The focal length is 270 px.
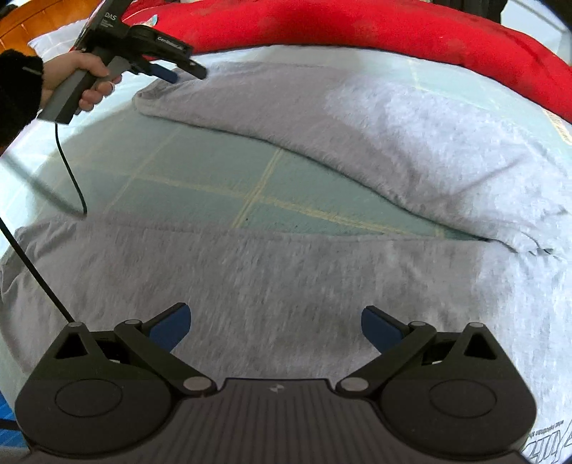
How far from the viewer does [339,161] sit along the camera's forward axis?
9.55 inches

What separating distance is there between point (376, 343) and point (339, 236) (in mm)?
106

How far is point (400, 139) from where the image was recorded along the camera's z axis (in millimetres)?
261

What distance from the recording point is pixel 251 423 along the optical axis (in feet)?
0.150

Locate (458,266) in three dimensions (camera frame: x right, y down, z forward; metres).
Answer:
(0.139, 0.015, 0.183)

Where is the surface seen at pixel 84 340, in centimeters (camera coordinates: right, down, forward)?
(-6.8, 3.1, 6.6)

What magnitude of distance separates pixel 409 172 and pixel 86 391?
0.278 meters

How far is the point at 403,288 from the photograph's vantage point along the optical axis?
0.180m

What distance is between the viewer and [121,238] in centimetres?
22.2

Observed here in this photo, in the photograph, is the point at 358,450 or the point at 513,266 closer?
the point at 358,450

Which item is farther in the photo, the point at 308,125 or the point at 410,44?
the point at 410,44

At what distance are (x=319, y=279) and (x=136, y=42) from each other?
0.953 ft

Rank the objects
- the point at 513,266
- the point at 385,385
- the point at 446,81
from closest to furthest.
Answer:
the point at 385,385, the point at 513,266, the point at 446,81

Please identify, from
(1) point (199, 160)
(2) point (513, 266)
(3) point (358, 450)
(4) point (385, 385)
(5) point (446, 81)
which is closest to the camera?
(3) point (358, 450)

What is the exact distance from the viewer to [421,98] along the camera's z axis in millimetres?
310

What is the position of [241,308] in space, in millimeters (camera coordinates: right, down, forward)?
(-32, 43, 182)

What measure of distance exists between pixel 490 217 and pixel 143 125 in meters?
0.456

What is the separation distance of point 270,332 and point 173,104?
1.207ft

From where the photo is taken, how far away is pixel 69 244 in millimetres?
227

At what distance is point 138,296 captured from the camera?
0.625ft

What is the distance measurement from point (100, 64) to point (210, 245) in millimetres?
237

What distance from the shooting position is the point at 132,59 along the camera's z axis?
19.4cm

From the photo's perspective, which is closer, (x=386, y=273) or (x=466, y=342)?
(x=466, y=342)
